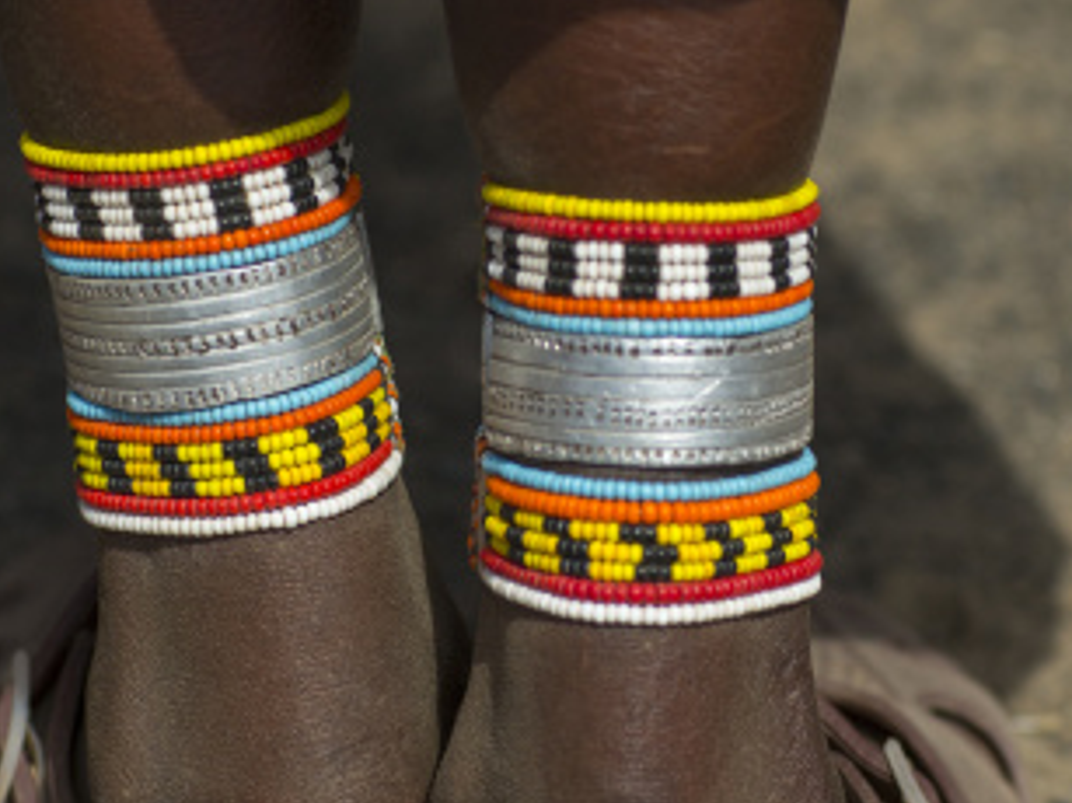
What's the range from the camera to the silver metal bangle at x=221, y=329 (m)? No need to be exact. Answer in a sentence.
The range from the camera to the silver metal bangle at x=221, y=329 is 0.74 m.
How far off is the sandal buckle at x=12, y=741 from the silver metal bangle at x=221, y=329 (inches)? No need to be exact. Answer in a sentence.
The distance from the silver metal bangle at x=221, y=329 to the sandal buckle at x=12, y=741 is 5 in.
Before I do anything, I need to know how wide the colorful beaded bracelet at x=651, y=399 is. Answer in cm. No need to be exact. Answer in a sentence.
Width-wise, the colorful beaded bracelet at x=651, y=399 comes in at 6 cm.
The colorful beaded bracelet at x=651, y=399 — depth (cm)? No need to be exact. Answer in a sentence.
From where the picture was taken, the colorful beaded bracelet at x=651, y=399 is about 72 cm away.
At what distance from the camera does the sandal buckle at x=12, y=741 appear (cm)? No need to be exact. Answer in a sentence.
The sandal buckle at x=12, y=741 is at a depth of 81 cm.
